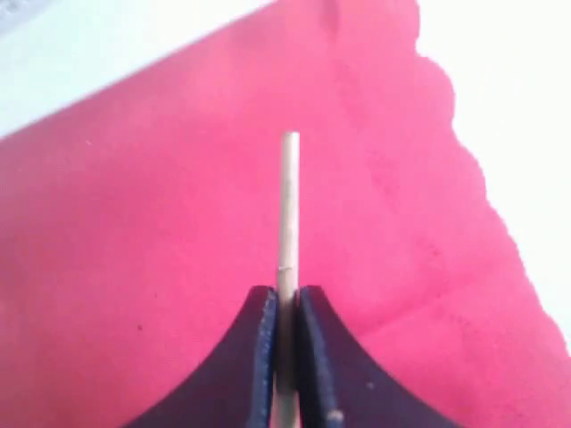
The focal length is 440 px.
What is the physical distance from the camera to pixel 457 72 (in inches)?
7.22

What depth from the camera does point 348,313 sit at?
0.178m

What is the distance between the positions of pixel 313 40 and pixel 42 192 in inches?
5.20

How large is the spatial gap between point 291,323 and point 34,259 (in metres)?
0.140

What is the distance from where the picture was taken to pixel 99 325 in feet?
0.604

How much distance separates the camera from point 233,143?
0.609ft

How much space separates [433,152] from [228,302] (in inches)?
4.11

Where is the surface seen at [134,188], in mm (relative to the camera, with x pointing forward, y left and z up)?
(187, 64, 3)

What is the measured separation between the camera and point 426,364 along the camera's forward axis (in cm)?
17.5

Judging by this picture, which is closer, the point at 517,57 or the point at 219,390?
the point at 219,390

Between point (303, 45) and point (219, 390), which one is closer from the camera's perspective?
point (219, 390)

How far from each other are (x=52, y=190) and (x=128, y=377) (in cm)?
8.5

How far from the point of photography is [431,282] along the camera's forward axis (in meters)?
0.178

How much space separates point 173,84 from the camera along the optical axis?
189 mm

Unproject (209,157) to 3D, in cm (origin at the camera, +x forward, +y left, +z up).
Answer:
(18.6, 3.2, 1.7)

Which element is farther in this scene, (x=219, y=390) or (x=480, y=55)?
(x=480, y=55)

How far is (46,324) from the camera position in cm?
18.5

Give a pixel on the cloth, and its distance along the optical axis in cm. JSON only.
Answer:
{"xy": [135, 224], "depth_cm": 18.6}

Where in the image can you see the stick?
(287, 205)
